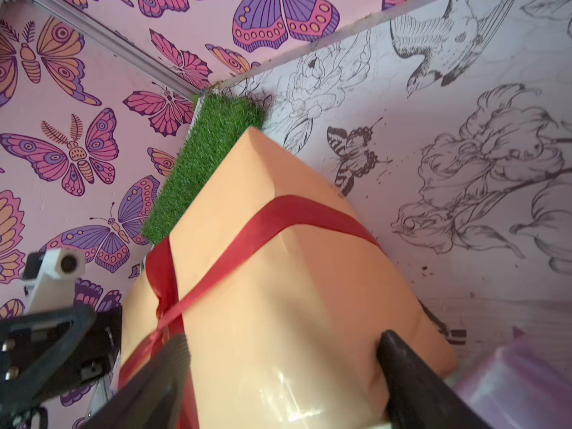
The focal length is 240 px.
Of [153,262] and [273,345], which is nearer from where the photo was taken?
[273,345]

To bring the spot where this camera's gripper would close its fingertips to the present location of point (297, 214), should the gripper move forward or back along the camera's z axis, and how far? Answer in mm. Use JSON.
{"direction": "forward", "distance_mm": 36}

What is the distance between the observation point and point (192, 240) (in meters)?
0.186

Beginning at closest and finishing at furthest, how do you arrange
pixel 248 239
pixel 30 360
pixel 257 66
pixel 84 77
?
pixel 248 239 < pixel 30 360 < pixel 257 66 < pixel 84 77

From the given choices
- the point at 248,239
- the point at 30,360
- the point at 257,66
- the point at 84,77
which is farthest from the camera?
the point at 84,77

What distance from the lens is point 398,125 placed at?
0.237 metres

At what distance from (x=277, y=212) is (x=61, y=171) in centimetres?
67.4

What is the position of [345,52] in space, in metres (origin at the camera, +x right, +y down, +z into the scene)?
(0.077, -0.195, 0.309)

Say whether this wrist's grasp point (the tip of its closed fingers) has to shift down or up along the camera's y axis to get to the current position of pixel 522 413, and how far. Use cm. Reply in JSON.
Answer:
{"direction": "down", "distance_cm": 2.0}

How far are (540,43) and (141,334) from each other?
0.379 meters

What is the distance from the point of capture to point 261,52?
45.8 centimetres

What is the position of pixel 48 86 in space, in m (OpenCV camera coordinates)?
(-0.520, -0.261, 0.510)

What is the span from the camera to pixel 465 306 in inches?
6.77

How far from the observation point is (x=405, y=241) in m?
0.208

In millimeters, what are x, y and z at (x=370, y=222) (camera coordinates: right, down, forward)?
(80, 7, 233)

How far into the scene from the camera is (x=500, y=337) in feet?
0.515

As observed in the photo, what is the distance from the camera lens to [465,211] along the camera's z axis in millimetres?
184

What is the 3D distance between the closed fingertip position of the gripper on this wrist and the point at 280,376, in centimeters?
1.8

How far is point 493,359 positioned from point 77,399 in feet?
3.093

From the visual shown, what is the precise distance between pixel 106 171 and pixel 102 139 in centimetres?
7.4

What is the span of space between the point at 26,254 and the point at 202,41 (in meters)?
0.589

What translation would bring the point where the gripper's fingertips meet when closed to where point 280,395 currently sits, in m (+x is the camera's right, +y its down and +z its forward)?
(-0.001, 0.023, 0.008)

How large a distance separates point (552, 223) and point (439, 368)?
0.112m

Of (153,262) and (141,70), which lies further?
(141,70)

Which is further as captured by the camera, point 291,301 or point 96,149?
point 96,149

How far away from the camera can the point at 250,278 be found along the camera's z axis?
4.98 inches

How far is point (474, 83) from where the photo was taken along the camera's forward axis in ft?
0.655
